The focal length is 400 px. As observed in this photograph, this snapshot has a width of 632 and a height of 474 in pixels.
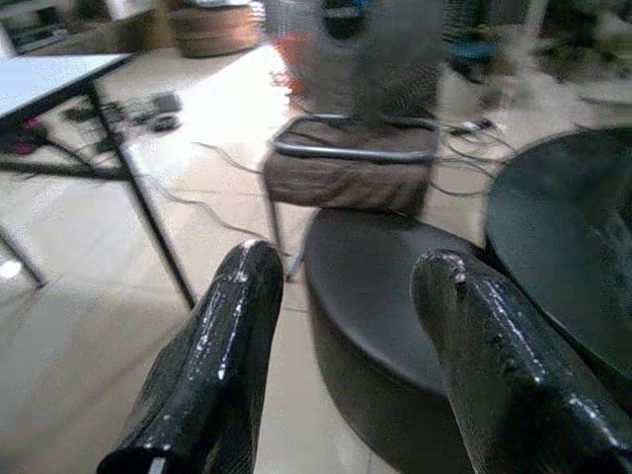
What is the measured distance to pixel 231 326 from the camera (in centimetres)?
6.6

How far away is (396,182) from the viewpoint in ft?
2.70

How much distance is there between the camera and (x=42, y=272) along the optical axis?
4.287 feet

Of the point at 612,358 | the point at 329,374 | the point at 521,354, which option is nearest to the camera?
the point at 521,354

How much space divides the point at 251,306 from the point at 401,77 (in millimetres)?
922

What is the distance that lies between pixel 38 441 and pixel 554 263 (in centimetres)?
106.1

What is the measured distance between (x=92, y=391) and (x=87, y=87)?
683mm

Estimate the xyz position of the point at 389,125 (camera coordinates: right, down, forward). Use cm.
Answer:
(17.8, -25.8, 97.1)

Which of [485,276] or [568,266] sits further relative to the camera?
[568,266]

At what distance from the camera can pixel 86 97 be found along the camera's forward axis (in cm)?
68.5

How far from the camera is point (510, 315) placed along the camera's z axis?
68 mm

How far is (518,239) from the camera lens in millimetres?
636

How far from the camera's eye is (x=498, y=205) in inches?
27.92

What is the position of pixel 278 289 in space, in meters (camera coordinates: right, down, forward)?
(-0.009, 0.014, 0.097)

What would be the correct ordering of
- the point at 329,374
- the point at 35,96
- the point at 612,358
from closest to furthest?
the point at 612,358
the point at 35,96
the point at 329,374

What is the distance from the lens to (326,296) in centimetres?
70.8

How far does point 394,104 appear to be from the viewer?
0.96 metres

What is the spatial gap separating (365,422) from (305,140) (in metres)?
0.61

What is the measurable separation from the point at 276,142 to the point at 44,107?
0.46 m

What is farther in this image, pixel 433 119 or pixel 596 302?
pixel 433 119

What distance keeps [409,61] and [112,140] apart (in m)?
0.63

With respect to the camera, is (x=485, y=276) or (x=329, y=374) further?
(x=329, y=374)

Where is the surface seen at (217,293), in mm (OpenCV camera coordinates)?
(-18, 11, 73)
